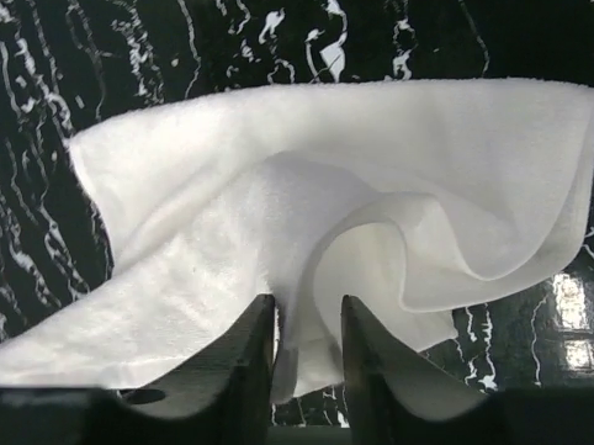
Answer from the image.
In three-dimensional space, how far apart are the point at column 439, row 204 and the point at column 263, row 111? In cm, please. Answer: 13.0 centimetres
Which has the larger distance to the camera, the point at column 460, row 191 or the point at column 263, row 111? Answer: The point at column 263, row 111
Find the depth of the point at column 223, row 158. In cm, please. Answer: 33.6 centimetres
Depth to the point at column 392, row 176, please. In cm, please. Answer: 28.4 centimetres
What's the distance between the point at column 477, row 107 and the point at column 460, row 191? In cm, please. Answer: 4.6 centimetres
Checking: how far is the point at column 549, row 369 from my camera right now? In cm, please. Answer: 28.1 centimetres
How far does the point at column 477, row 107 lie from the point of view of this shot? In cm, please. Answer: 26.0 centimetres
